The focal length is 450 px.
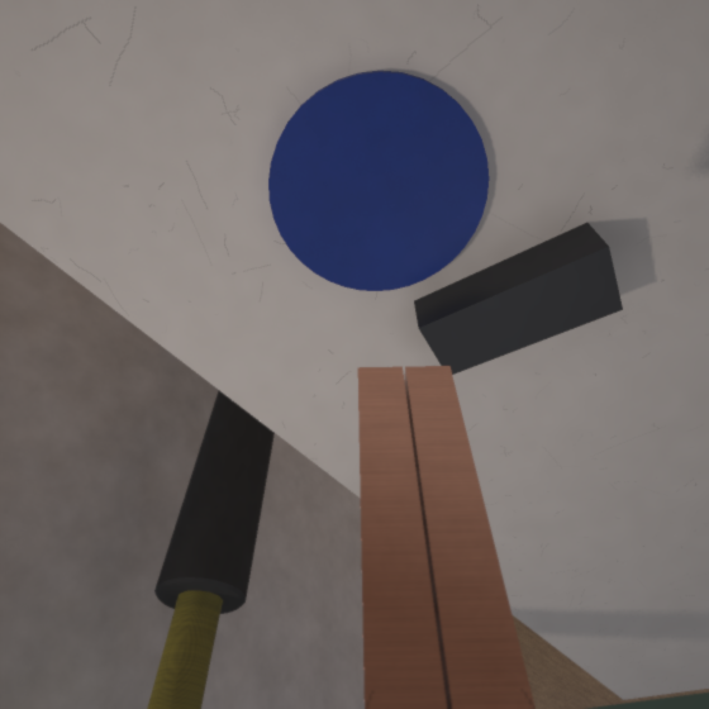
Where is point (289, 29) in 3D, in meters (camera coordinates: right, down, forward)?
(-0.023, -0.116, 0.160)

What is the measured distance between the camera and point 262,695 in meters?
0.62

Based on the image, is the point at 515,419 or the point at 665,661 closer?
the point at 515,419

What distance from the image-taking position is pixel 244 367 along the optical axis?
0.880 ft

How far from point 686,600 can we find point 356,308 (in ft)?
1.78

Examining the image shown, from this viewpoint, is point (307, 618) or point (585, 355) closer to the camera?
point (585, 355)

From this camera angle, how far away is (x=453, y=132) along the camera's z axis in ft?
0.58

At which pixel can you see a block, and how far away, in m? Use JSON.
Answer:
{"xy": [520, 300], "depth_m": 0.208}

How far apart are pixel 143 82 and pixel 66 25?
0.092ft

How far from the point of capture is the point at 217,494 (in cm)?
49.0

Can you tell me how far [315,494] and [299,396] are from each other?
694 millimetres

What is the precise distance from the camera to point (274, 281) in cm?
22.9

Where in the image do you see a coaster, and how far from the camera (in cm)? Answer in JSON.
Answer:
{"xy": [379, 181], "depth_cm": 19.1}

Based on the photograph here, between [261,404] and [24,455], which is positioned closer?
[261,404]

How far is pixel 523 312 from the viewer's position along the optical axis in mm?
212

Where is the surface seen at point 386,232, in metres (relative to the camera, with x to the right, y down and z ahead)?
(0.015, -0.056, 0.206)

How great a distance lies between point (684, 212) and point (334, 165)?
160mm

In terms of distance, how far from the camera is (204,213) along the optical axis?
20.5 cm

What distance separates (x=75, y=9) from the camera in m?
0.16
